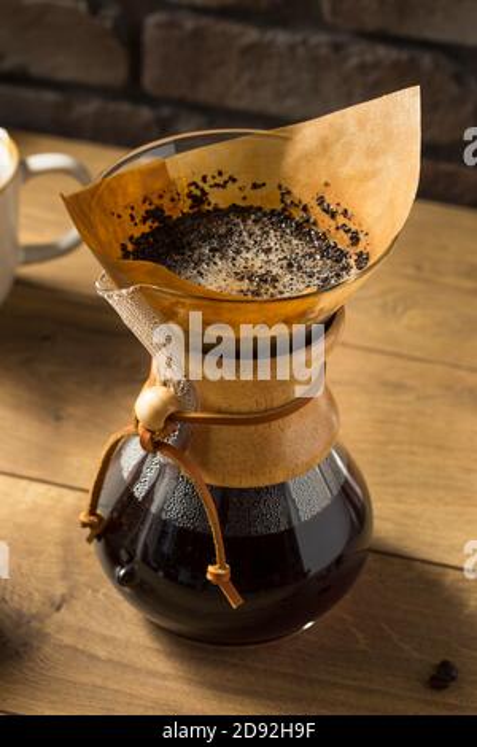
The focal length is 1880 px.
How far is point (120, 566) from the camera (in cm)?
88.3
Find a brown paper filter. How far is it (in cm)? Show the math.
Location: (274, 158)
Edges: (96, 253), (417, 154)
Size in pixels = √((417 - 96)² + (253 - 154)²) = 336 px
Physical size ≈ 15.3 cm
Depth = focal length × physical size / size in pixels = 1880 × 15.3 / 336 = 85.6 cm
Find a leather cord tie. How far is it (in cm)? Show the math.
Location: (153, 441)
Edges: (164, 387), (231, 606)
Size in pixels = √((231 - 164)² + (606 - 387)²) = 229 px
Physical size ≈ 10.2 cm
Depth = focal length × physical size / size in pixels = 1880 × 10.2 / 229 = 83.7 cm
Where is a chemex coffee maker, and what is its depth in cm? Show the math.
Location: (237, 442)
Edges: (204, 638), (275, 132)
Size in pixels = √((275 - 204)² + (638 - 132)²) = 511 px
Physical size ≈ 23.3 cm
Depth = focal length × physical size / size in pixels = 1880 × 23.3 / 511 = 85.7 cm
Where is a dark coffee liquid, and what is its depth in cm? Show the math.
Location: (259, 547)
Edges: (104, 560), (368, 541)
Size in pixels = √((368 - 104)² + (560 - 541)²) = 265 px
Physical size ≈ 12.2 cm
Depth = focal length × physical size / size in pixels = 1880 × 12.2 / 265 = 86.6 cm
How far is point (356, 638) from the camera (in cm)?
91.4
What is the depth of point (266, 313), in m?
0.788
